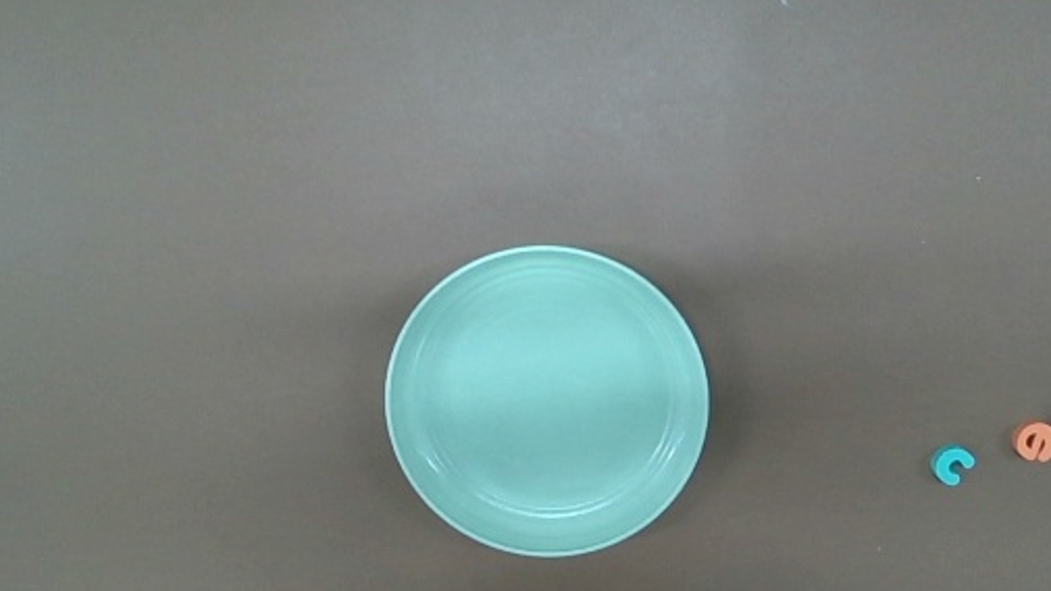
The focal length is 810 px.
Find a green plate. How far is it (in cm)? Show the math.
Position in the image: (548, 383)
Edge pixels: (434, 289), (658, 512)
Span in the image = √((658 - 434)² + (512 - 289)²) = 316 px
Actual span ≈ 19.6 cm
Distance = focal length · actual span / span in the image = 810 · 19.6 / 316 = 50.2 cm
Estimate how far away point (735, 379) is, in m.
0.51
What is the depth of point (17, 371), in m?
0.53
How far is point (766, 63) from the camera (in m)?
0.48
